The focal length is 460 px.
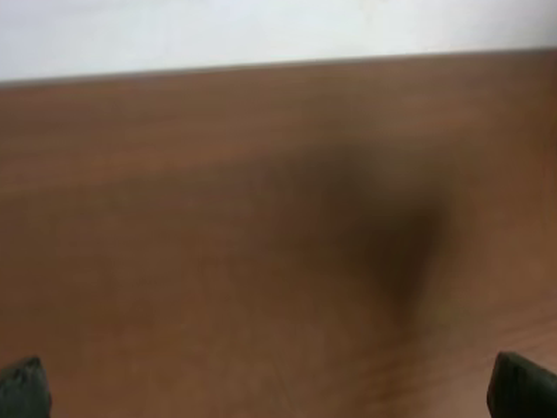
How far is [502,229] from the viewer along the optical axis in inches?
20.05

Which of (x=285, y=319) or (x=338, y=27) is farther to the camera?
(x=338, y=27)

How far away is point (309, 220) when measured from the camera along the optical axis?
0.454m

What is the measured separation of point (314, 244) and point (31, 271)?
24.6 cm

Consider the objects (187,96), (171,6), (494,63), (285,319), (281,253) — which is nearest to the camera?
(285,319)

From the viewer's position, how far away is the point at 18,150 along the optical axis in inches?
16.68

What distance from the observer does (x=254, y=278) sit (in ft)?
1.320

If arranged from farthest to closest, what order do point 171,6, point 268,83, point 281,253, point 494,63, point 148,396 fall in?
1. point 494,63
2. point 268,83
3. point 171,6
4. point 281,253
5. point 148,396

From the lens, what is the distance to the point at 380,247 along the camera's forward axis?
17.90 inches

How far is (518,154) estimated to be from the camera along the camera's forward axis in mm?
598

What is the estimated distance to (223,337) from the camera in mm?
364

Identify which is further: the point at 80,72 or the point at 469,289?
the point at 80,72

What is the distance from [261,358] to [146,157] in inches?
8.94

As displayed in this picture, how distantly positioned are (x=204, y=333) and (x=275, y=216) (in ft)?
0.452

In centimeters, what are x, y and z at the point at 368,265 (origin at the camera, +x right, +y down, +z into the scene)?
(8.6, 5.5, 43.8)

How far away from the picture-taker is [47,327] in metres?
0.337

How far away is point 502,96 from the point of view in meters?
0.673

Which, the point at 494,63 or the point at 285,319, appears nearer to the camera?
the point at 285,319

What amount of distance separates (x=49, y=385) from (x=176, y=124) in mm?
283

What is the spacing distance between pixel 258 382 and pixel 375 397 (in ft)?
0.313

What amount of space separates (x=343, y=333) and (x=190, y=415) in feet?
0.468

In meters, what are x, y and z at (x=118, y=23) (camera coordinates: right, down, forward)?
(-0.164, -0.191, 0.468)

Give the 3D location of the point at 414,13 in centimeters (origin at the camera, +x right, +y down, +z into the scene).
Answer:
(18.3, -26.2, 61.6)
